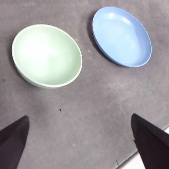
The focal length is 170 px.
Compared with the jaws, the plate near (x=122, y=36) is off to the right.
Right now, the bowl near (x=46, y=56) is 28cm from the gripper tips.
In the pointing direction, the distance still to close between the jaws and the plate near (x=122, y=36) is 43cm.
